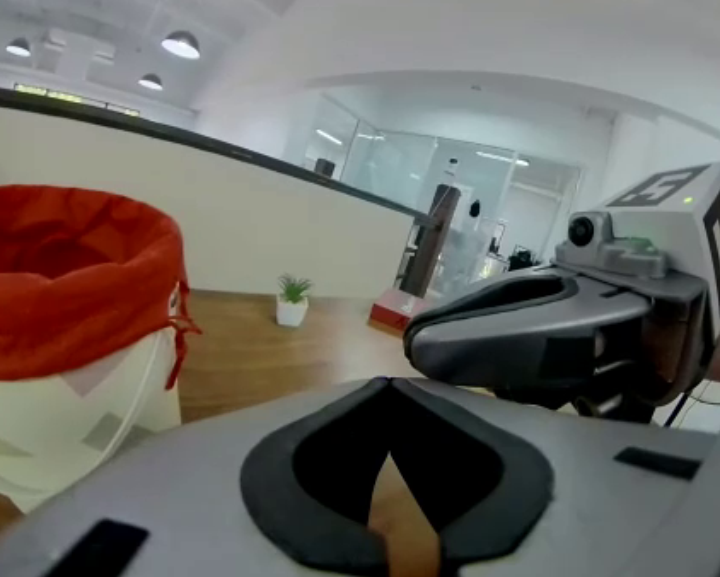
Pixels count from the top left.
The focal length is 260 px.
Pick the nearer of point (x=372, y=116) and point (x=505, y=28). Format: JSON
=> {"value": "point (x=505, y=28)"}
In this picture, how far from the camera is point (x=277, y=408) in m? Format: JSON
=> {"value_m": 0.08}
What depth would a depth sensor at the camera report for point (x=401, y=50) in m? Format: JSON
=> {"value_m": 1.67}
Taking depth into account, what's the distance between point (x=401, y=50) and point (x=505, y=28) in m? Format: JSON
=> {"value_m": 0.92}
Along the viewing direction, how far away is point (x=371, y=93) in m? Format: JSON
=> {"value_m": 3.23}
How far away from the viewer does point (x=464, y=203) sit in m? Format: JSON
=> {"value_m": 3.38}
